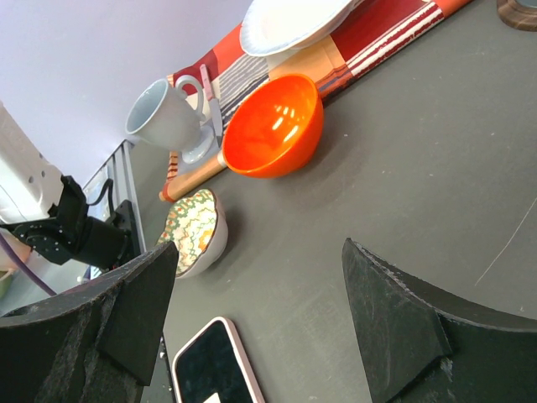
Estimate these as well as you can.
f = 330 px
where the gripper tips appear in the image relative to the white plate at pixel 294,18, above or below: below
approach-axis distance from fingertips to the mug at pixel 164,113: 10.3in
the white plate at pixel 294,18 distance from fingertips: 16.1in
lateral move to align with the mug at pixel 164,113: 4.8in left
